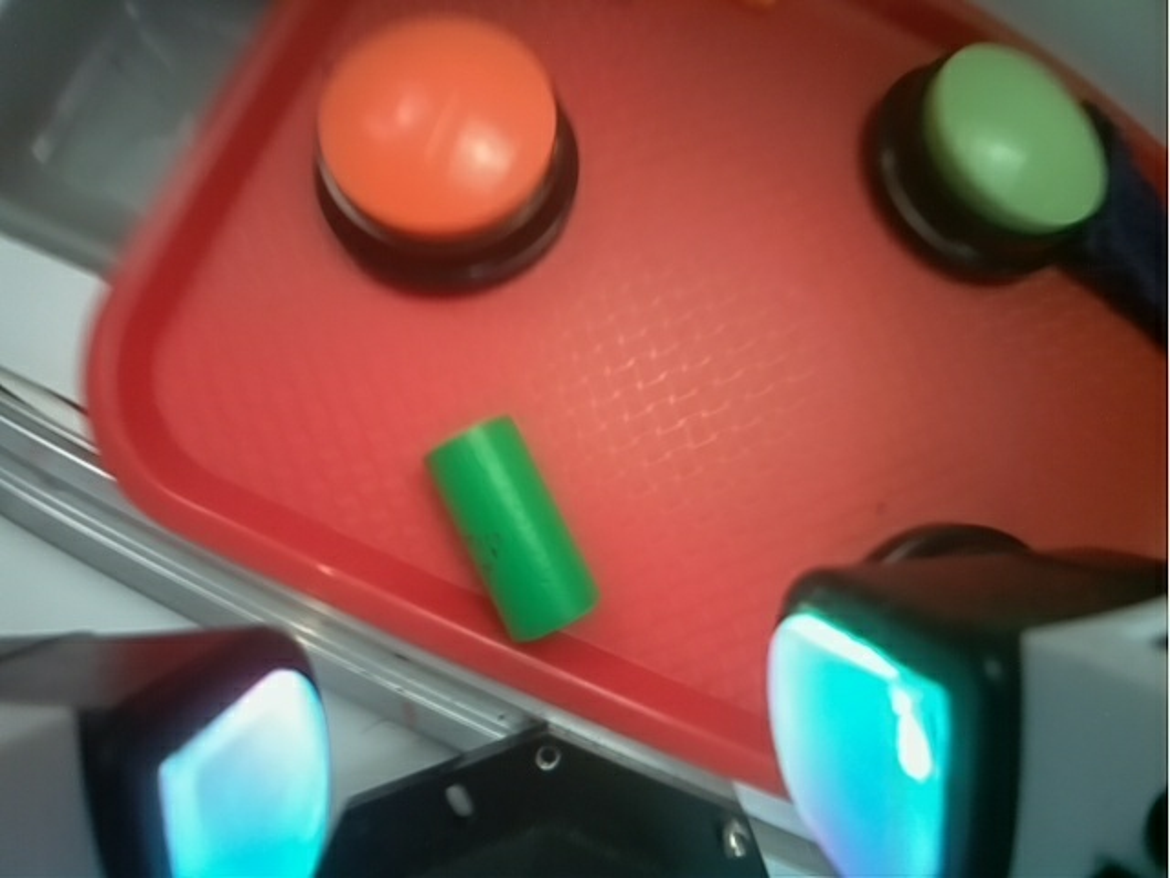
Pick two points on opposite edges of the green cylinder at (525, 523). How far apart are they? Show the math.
Physical span ≈ 2.9 cm
Endpoints: (468, 553), (556, 508)
Apparent span = sqrt((556 - 468)^2 + (553 - 508)^2) = 99 px
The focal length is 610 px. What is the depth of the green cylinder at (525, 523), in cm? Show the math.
Depth = focal length * physical span / apparent span = 610 * 2.9 / 99 = 17.9 cm
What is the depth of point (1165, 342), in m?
0.22
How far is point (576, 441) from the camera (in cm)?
20.2
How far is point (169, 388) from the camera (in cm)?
19.5
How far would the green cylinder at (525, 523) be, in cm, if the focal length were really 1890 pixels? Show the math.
Depth = focal length * physical span / apparent span = 1890 * 2.9 / 99 = 55.4 cm
